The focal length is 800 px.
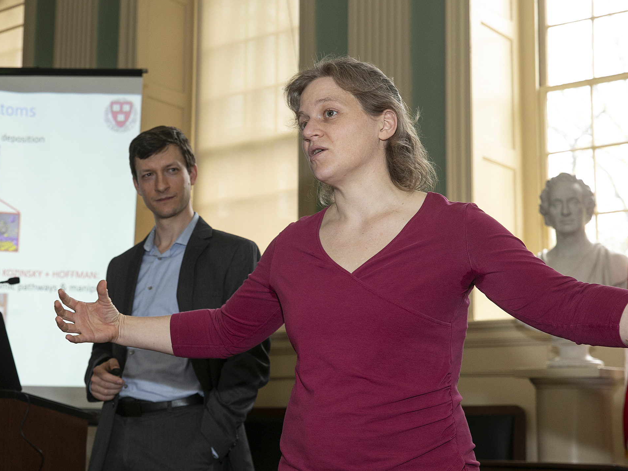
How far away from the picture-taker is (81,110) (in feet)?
13.6

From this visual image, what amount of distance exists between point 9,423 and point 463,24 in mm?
3176

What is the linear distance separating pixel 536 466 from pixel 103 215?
2370 mm

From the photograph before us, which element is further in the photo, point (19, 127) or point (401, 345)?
point (19, 127)

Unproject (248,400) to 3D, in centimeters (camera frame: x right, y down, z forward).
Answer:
(-19, 47, 228)

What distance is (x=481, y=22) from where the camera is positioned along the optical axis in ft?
14.5

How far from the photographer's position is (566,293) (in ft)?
3.90

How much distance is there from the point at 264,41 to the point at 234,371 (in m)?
3.60

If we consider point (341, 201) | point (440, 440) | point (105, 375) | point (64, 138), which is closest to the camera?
point (440, 440)

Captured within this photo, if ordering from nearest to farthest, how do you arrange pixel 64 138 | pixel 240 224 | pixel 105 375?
pixel 105 375, pixel 64 138, pixel 240 224

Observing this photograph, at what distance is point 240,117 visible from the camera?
217 inches

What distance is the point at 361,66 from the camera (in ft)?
4.98

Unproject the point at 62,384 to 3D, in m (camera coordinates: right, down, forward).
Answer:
(-1.22, 0.72, 3.85)

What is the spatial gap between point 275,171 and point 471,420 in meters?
2.17

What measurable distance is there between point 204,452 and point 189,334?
787 mm

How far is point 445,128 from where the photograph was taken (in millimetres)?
4319

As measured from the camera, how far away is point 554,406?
3.53m

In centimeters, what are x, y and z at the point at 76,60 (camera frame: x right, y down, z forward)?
(-168, -124, 559)

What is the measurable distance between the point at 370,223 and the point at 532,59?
3618mm

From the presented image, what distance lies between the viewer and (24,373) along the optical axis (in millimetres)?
3854

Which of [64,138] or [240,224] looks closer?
[64,138]

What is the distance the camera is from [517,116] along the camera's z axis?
15.3 feet

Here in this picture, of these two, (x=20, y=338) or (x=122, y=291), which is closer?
(x=122, y=291)
